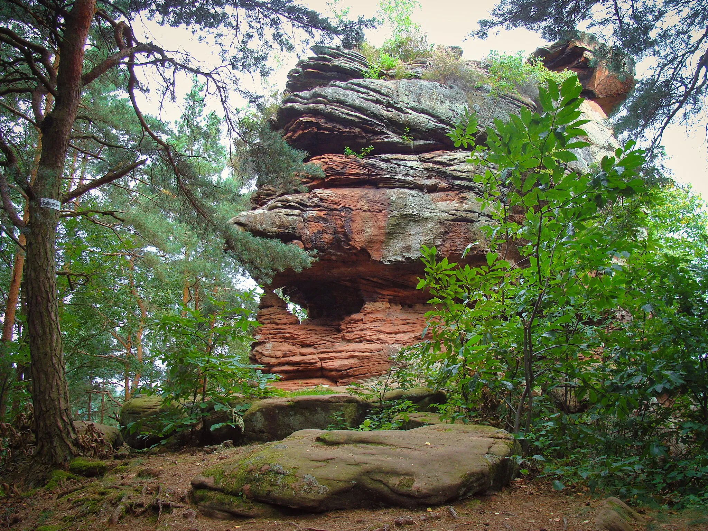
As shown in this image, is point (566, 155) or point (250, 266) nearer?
point (566, 155)

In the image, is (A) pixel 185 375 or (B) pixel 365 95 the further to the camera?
(B) pixel 365 95

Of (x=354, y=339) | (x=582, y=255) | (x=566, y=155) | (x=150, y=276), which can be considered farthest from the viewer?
(x=150, y=276)

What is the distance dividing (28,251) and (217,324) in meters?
6.11

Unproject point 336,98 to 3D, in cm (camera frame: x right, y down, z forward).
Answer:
(-49, -467, 1138)

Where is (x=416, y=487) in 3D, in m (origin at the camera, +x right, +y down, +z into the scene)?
(0.40, 1.41, 2.60)

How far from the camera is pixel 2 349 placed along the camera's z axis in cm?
525

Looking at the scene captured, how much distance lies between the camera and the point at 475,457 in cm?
298

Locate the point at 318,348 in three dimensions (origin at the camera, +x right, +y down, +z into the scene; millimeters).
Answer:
(-892, 2082, 10188)

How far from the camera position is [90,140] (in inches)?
484

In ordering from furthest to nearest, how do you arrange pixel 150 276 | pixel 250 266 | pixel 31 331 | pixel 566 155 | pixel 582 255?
pixel 150 276, pixel 250 266, pixel 31 331, pixel 582 255, pixel 566 155

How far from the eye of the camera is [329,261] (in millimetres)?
10641

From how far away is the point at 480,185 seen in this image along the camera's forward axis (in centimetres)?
1114

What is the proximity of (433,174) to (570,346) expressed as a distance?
8.91 meters

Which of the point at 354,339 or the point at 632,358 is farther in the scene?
the point at 354,339

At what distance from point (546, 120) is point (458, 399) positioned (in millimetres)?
2712

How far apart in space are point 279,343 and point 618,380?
8.27m

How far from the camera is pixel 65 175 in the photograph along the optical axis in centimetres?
1083

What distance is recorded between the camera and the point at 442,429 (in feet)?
13.1

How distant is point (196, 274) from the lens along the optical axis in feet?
43.9

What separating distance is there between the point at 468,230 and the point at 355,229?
3.02 meters

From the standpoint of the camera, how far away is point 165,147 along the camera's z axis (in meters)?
6.53

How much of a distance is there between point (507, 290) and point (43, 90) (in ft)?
22.2
